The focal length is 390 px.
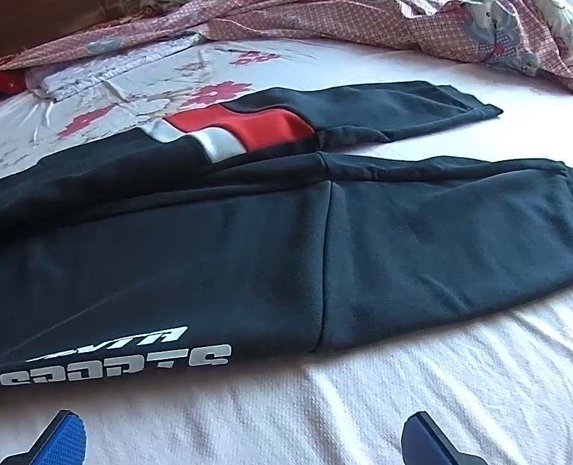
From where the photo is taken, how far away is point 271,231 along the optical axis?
0.932ft

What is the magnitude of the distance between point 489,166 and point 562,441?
25.4 centimetres

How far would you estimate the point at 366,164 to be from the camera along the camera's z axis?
0.334 meters

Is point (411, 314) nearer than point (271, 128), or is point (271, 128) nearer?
point (411, 314)

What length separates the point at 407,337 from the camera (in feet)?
0.693

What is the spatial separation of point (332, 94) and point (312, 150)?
0.152 meters

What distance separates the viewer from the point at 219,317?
21.8 centimetres

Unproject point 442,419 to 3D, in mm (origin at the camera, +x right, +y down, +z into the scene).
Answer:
(82, 91, 171)

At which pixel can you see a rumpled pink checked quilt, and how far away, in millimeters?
[370, 19], 757 millimeters

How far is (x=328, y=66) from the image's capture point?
0.651 m

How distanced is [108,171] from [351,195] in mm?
215

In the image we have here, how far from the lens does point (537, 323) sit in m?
0.215

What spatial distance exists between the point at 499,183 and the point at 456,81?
0.344 meters

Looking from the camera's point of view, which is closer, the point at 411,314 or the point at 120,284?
the point at 411,314

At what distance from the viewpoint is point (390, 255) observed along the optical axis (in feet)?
0.850

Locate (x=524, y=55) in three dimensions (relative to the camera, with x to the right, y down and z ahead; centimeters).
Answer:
(45.7, -36.4, 59.5)

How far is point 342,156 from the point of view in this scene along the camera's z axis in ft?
1.133

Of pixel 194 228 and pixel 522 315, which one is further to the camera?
pixel 194 228
